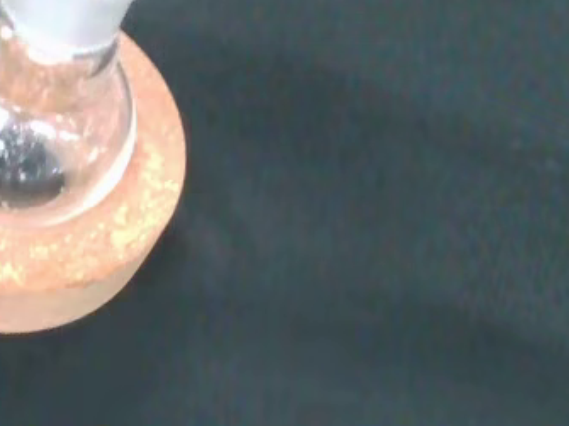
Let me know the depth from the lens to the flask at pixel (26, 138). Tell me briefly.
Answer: I'd estimate 0.217 meters.
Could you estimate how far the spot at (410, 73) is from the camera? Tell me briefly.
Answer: 0.322 meters from the camera.
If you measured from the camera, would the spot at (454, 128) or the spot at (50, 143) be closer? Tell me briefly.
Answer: the spot at (50, 143)
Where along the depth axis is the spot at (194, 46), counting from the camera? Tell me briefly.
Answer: It's 0.295 meters away.
